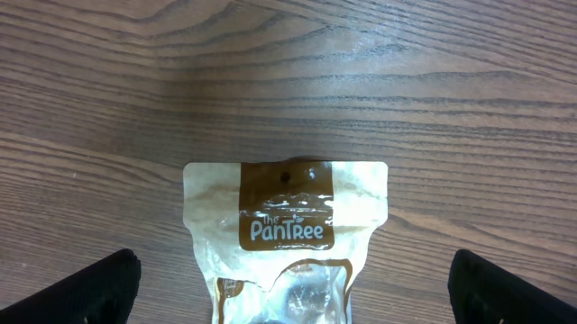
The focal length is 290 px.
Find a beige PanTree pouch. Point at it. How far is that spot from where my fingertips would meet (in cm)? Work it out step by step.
Where the fingertips would meet: pixel (286, 266), depth ~ 9.5 cm
Beige PanTree pouch: pixel (283, 217), depth ~ 21.3 cm
Ahead = object depth - fingertip depth = 21.3 - 9.5 = 11.8 cm
Right of the fingertips ~ -0.3 cm
Down from the fingertips ~ 0.6 cm
Total distance = sqrt(ahead**2 + right**2 + down**2) = sqrt(11.8**2 + (-0.3)**2 + 0.6**2) = 11.8 cm
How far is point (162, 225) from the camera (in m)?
0.240
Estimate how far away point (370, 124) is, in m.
0.216
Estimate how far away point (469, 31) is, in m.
0.197
